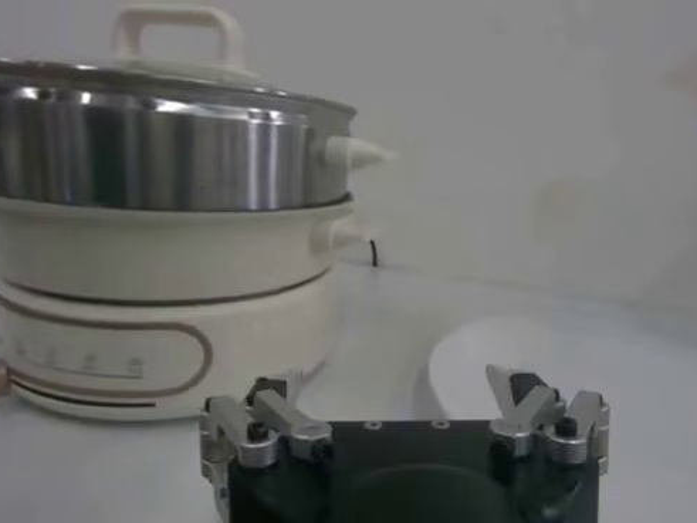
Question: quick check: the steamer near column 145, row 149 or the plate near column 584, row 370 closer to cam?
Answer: the steamer

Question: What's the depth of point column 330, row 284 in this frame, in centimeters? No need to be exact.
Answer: 40 cm

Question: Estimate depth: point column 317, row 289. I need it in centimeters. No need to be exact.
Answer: 37 cm

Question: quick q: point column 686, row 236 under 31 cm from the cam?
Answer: no

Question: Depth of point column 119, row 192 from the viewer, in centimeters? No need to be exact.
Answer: 28 cm

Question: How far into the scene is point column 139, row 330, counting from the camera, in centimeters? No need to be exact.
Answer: 30 cm

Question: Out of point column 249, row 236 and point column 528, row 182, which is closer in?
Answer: point column 249, row 236

